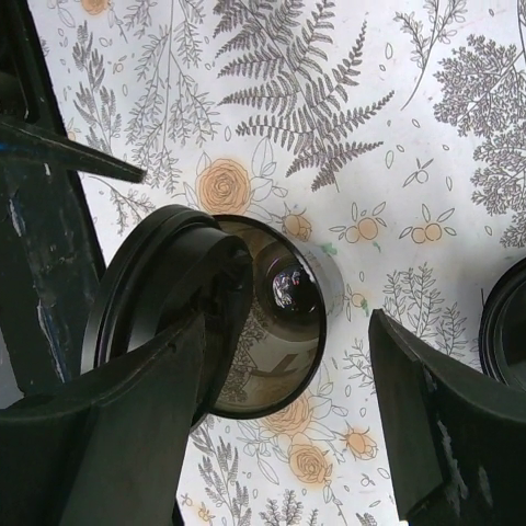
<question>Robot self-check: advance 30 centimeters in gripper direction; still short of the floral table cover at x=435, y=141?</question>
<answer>no</answer>
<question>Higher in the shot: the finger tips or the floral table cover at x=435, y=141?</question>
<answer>the floral table cover at x=435, y=141</answer>
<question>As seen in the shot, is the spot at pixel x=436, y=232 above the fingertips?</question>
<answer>yes</answer>
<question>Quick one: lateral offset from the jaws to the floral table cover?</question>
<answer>right by 8.0 centimeters</answer>
